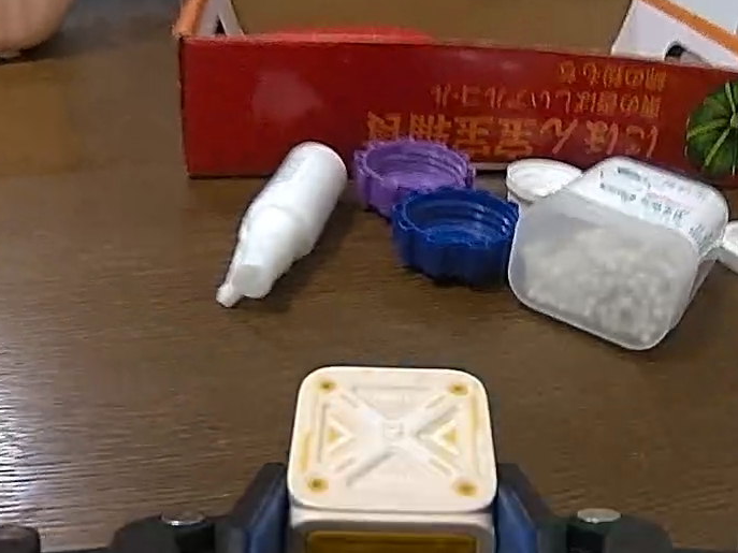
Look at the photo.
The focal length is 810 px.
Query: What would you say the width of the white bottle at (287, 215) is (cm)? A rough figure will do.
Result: About 3 centimetres.
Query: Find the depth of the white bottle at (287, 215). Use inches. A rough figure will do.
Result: About 12 inches.
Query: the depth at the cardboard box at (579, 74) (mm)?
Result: About 368 millimetres.
